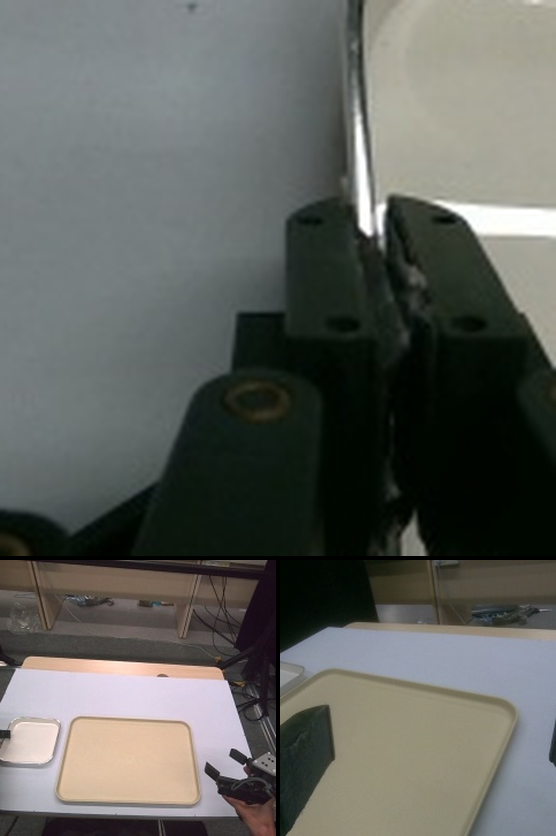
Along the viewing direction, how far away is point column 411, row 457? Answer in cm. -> 8.1
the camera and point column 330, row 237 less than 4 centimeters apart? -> No
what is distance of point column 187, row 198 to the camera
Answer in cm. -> 11.6
